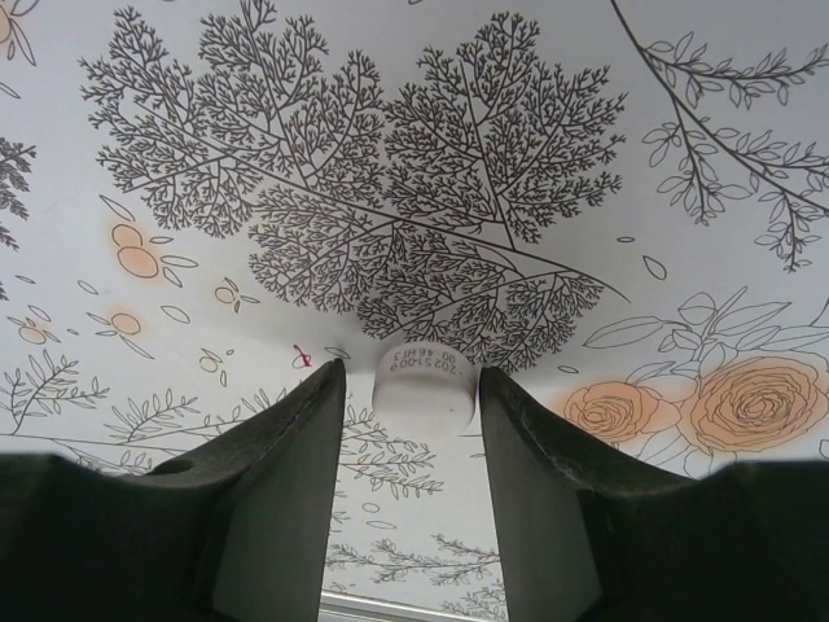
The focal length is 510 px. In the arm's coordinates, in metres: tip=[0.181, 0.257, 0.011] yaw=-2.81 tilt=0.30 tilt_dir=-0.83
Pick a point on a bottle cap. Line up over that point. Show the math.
Bottle cap: at (424, 384)
Going straight down, the gripper lands at: (411, 374)
Error right in the image: about 0.005 m
Error up in the image: about 0.006 m
Image right, in the arm's axes = (cos(yaw), sin(yaw)) = (cos(-2.81), sin(-2.81)) = (-0.946, -0.326)
Image up, in the arm's axes = (-sin(yaw), cos(yaw)) = (0.326, -0.946)
Move = error right * image right + error up * image up = 0.005 * (-0.946, -0.326) + 0.006 * (0.326, -0.946) = (-0.003, -0.007) m
Target = tip + move = (0.181, 0.257) + (-0.003, -0.007) = (0.178, 0.250) m
Distance to move = sqrt((-0.003)^2 + (-0.007)^2) = 0.008 m
Already lined up (within 0.02 m)? 0.008 < 0.02, so yes
